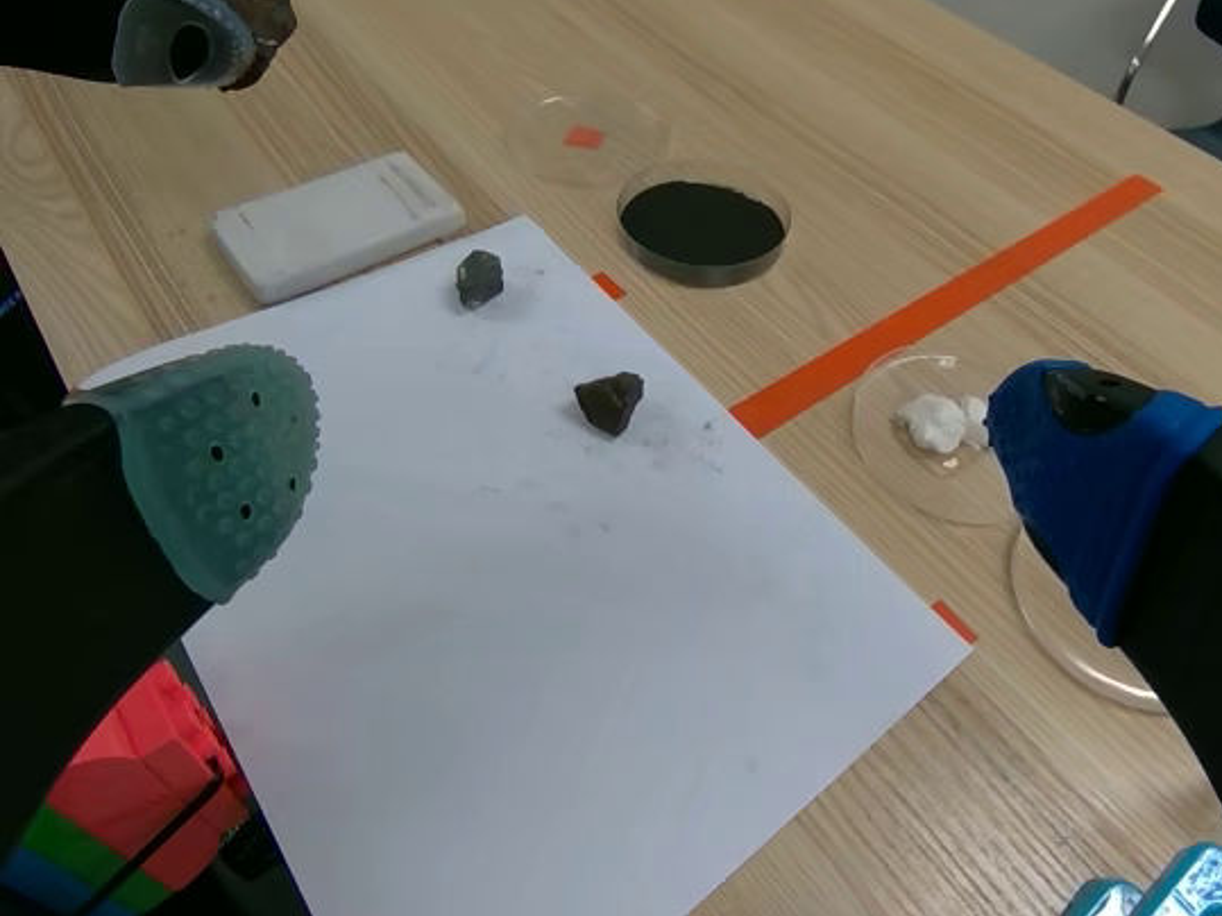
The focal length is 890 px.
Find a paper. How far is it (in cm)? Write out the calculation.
Pixel: (547, 663)
Edge pixels: (222, 722), (779, 463)
Size in the image = sqrt((779 - 222)^2 + (722 - 463)^2) = 614 px
Physical size ≈ 21.2 cm
Distance from the camera = focal length * physical size / size in the image = 890 * 21.2 / 614 = 30.7 cm
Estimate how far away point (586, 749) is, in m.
0.281
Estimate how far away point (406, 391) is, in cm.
36.9
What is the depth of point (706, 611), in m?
0.317
